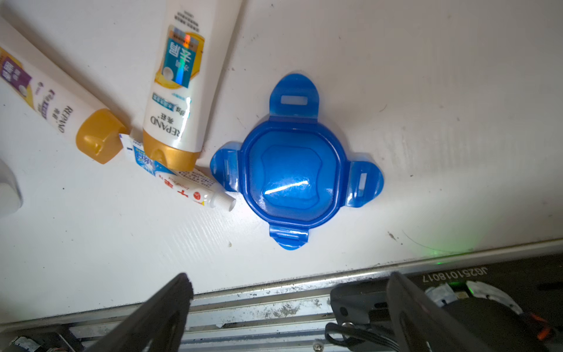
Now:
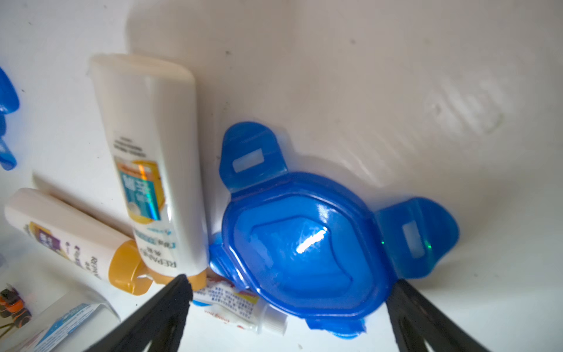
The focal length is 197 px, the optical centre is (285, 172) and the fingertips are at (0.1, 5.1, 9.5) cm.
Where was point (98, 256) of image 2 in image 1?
[75, 108]
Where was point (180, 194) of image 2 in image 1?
[209, 77]
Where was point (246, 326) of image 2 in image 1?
[204, 192]
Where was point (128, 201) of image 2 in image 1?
[165, 65]
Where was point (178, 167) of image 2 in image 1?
[214, 54]
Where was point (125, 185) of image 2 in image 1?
[170, 51]
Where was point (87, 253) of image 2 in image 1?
[63, 101]
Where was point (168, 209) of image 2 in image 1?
[196, 82]
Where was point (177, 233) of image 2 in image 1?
[193, 109]
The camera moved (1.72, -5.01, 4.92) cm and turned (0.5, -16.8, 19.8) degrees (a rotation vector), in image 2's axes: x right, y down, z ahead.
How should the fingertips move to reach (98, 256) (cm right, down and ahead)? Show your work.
In image 1: (75, 108)
Lens distortion: small, but non-square pixels can throw off triangulation
Depth ≈ 13.9 cm
Right of the camera ≈ -13.3 cm
Down from the camera ≈ 5.6 cm
From the fingertips = (right, down, depth) - fingertips = (-13.3, 5.6, 13.9) - (0.1, 5.1, 9.5) = (-13.4, 0.5, 4.4) cm
Between the fingers? no
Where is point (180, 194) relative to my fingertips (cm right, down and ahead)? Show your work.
In image 1: (209, 77)
Lens distortion: small, but non-square pixels can throw off triangulation
Depth ≈ 9.0 cm
Right of the camera = (x - centre x) × depth / focal length = (180 - 285) × 9.0 / 197 = -4.8 cm
Down from the camera = (y - centre y) × depth / focal length = (194 - 172) × 9.0 / 197 = 1.0 cm
From the fingertips = (right, down, depth) - fingertips = (-4.8, 1.0, 9.0) - (0.1, 5.1, 9.5) = (-4.9, -4.1, -0.5) cm
Between the fingers? no
